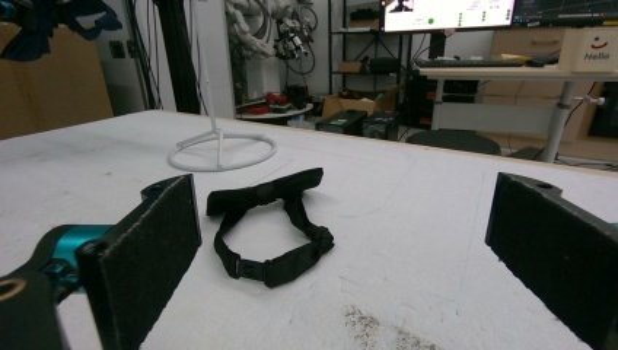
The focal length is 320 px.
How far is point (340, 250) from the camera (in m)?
0.218
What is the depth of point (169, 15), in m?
1.458
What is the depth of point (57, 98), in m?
1.746
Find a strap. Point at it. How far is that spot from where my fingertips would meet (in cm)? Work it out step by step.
Where the fingertips would meet: pixel (334, 192), depth ≈ 11.2 cm
Strap: pixel (277, 271), depth ≈ 18.4 cm
Forward = object depth − fingertip depth = 18.4 − 11.2 = 7.2 cm
Right of the fingertips ≈ -2.7 cm
Down from the fingertips ≈ 5.0 cm
Distance = √(forward² + right² + down²) = √(7.2² + (-2.7)² + 5.0²) = 9.2 cm
